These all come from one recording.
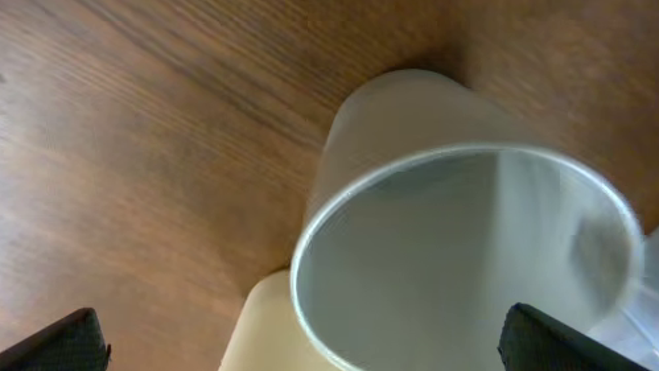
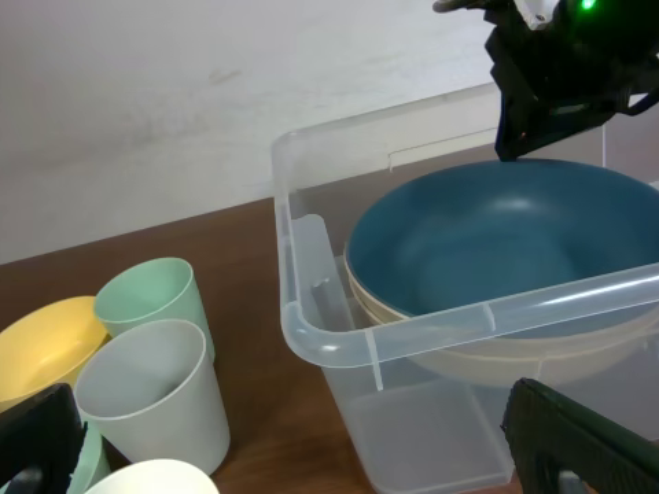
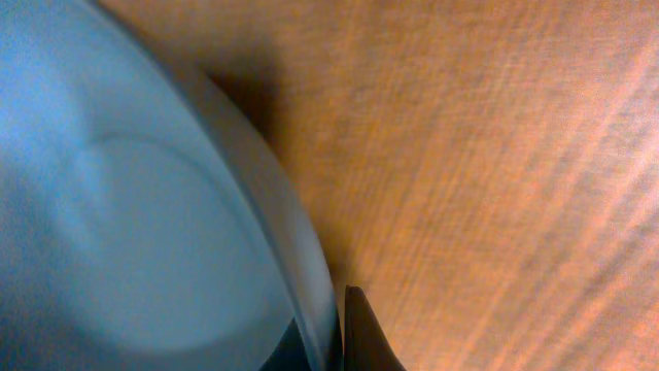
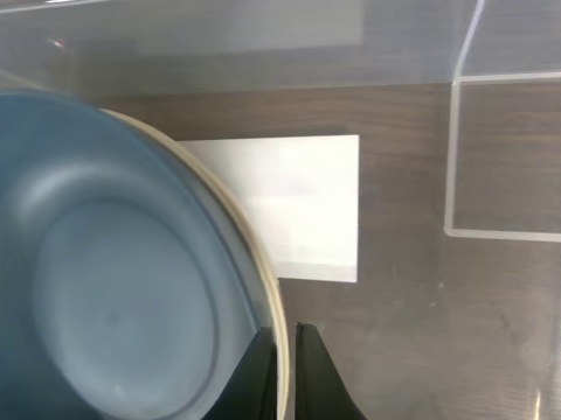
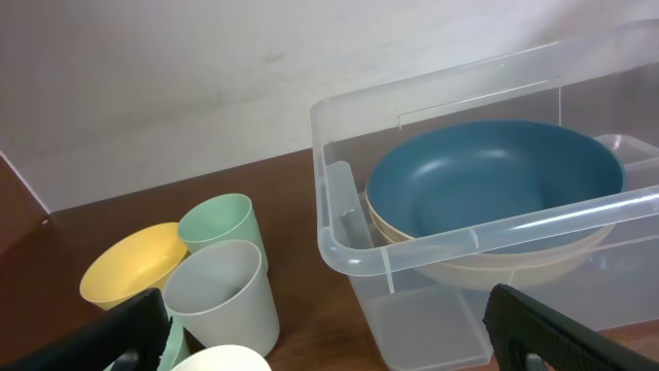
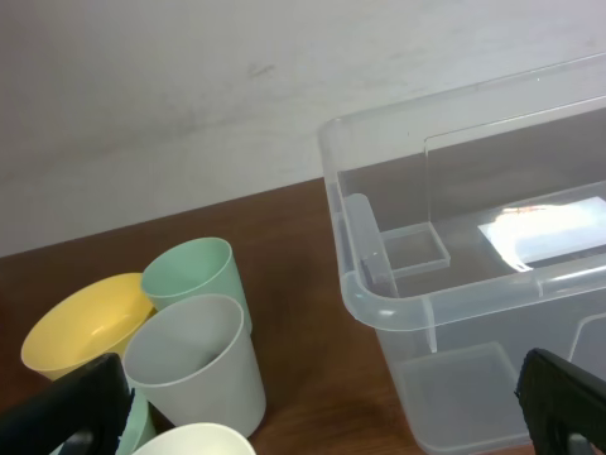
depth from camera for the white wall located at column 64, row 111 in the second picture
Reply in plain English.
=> The camera is 53 centimetres from the white wall located at column 64, row 111 in the second picture.
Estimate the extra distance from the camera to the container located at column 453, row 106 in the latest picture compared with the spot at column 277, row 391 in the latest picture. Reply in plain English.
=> Estimated 6 centimetres.
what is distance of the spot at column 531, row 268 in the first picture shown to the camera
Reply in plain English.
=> 13 centimetres or so.
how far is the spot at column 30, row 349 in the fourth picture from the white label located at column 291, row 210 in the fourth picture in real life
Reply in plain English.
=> My estimate is 17 centimetres.
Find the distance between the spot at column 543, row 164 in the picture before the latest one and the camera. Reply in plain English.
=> Approximately 33 centimetres.
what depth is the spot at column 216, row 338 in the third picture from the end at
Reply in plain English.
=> Depth: 18 centimetres.
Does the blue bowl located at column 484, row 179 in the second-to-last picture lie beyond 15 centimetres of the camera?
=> yep
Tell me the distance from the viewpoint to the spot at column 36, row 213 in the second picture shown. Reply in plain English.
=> About 59 centimetres from the camera.
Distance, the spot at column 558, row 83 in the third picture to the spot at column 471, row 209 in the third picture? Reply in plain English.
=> Around 4 centimetres.
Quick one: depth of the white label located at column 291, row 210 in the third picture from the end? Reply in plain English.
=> It's 19 centimetres away.
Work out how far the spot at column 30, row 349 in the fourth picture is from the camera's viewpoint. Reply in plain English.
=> Estimated at 21 centimetres.
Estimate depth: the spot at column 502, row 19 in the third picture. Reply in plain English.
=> 8 centimetres or so.
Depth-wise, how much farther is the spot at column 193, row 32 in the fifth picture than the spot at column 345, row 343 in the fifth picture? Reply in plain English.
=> Around 25 centimetres, I think.
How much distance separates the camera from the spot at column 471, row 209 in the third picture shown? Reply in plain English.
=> That's 9 centimetres.
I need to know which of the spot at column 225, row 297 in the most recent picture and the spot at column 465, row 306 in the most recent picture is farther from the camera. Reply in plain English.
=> The more distant is the spot at column 225, row 297 in the most recent picture.
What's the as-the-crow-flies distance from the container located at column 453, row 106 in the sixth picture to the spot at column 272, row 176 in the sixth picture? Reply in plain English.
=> roughly 31 centimetres
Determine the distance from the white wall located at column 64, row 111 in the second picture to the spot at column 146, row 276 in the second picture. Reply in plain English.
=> roughly 32 centimetres
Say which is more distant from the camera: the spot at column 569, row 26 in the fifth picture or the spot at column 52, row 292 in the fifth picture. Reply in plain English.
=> The spot at column 569, row 26 in the fifth picture is the more distant one.
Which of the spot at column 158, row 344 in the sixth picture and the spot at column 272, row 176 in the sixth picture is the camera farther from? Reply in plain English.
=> I'd go with the spot at column 272, row 176 in the sixth picture.
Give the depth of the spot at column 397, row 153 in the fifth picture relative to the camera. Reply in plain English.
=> It's roughly 37 centimetres from the lens.
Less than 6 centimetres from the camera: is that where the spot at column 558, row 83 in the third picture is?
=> nope
